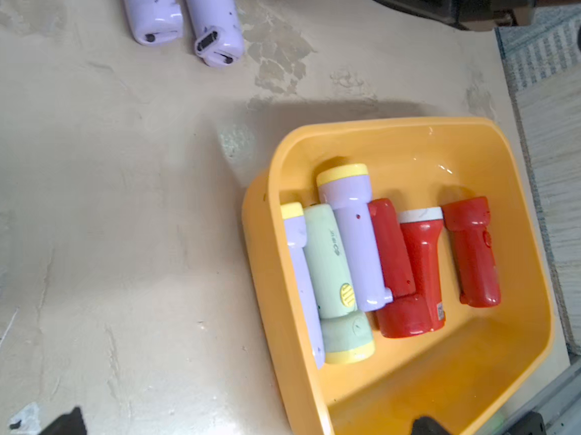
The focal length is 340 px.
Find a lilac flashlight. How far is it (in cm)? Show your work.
Location: (344, 182)
Edge pixels: (340, 166), (370, 310)
Size in the image = sqrt((370 - 340)^2 + (310 - 166)^2) = 147 px
Actual size ≈ 11.8 cm
Distance from the camera = focal length * actual size / size in the image = 340 * 11.8 / 147 = 27.3 cm
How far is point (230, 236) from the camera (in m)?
0.28
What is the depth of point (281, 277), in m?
0.22
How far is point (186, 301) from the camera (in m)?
0.25
